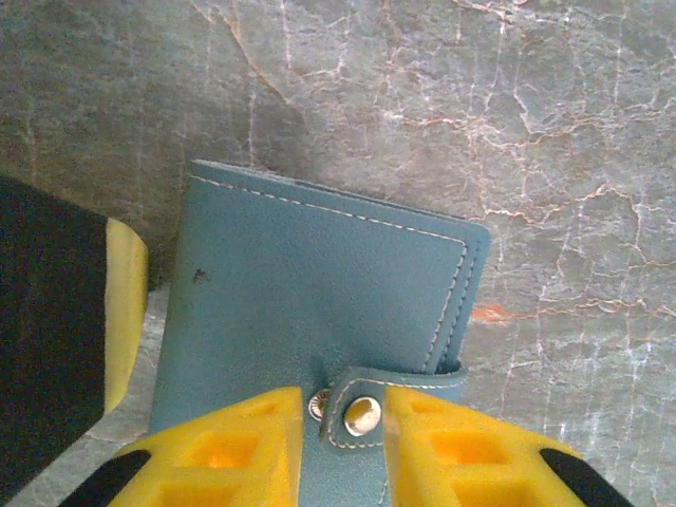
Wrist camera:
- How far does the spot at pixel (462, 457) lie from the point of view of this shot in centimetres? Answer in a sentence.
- It's 7.3 centimetres away.
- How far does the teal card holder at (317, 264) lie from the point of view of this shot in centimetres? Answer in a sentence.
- It's 9.4 centimetres away.
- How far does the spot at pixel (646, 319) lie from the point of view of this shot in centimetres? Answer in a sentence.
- It's 14.1 centimetres away.
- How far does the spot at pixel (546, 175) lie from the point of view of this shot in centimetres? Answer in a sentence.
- It's 12.1 centimetres away.
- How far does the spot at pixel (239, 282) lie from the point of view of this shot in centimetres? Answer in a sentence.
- It's 9.3 centimetres away.
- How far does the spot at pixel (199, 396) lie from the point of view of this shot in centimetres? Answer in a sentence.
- It's 9.7 centimetres away.
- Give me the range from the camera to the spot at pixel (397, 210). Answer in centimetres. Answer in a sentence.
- The depth is 9.5 centimetres.
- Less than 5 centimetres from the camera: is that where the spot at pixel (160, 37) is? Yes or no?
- No.
